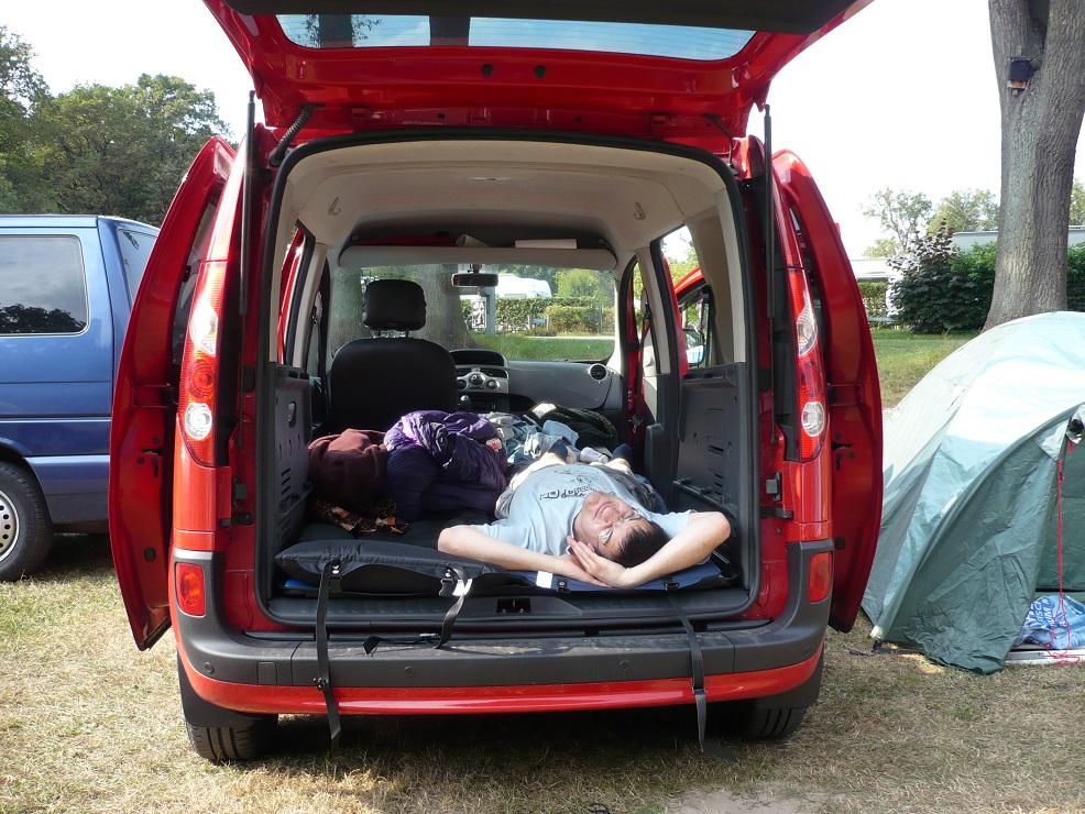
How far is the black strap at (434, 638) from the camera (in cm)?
270.5
